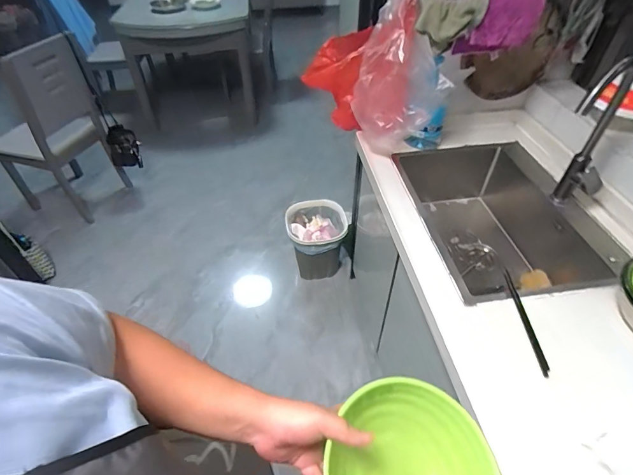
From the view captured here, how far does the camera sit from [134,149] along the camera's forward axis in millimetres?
2457

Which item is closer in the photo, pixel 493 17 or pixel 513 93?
pixel 493 17

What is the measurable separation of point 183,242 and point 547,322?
1917 mm

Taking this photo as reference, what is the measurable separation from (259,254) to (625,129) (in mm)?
1564

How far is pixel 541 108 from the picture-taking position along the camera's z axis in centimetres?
119.9

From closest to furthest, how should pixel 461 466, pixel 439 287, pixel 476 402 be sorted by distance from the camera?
pixel 461 466
pixel 476 402
pixel 439 287

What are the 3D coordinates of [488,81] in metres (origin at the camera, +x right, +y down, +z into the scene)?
(0.525, -0.477, 1.145)

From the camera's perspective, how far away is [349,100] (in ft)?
3.862

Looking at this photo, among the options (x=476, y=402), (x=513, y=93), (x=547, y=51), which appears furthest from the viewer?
(x=513, y=93)

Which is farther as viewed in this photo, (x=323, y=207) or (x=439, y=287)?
(x=323, y=207)

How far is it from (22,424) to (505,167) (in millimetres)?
1613

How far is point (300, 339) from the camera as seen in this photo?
1.611 metres

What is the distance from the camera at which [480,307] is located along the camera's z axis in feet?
2.598

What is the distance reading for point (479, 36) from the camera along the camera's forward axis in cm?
94.5

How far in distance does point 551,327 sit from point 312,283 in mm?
1219

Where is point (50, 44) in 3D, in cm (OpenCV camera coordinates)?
(-142.9, -103.9, 201.9)

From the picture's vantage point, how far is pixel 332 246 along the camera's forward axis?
66.10 inches

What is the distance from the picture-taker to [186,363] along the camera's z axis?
41.8 cm

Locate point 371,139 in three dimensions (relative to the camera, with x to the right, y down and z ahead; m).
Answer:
(0.177, -0.315, 1.209)

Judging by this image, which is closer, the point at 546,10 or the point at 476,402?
the point at 476,402

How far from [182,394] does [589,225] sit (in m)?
1.079

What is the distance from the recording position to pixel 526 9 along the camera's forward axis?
92.4 cm

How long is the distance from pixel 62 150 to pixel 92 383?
2676 millimetres
